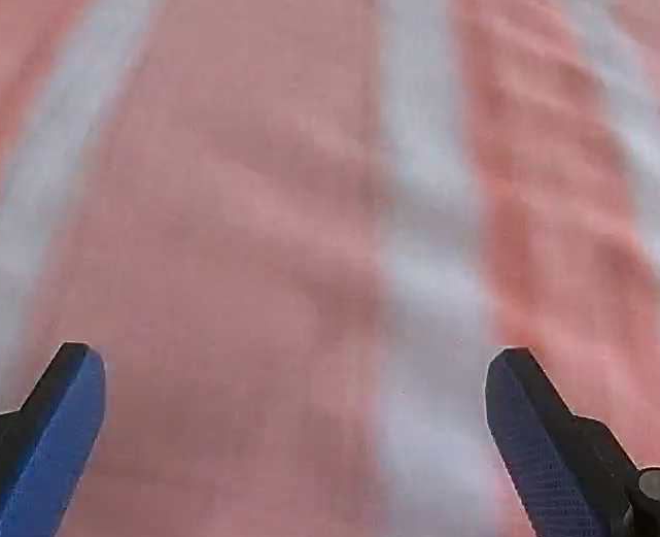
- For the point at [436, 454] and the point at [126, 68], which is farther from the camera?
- the point at [126, 68]
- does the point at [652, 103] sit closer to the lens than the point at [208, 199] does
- no
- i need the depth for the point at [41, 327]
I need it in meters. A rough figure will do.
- 0.13 m
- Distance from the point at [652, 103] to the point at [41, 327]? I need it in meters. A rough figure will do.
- 0.20 m
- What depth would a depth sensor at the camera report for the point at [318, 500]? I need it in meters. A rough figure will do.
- 0.12 m
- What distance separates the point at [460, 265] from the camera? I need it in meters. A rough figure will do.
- 0.15 m
